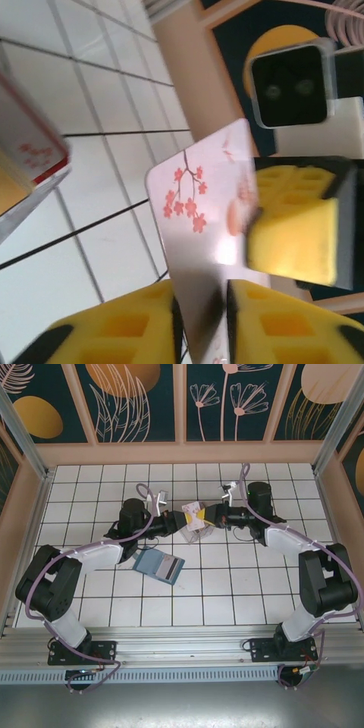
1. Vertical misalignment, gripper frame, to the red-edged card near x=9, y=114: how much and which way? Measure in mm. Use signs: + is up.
28
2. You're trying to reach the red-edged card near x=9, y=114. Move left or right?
left
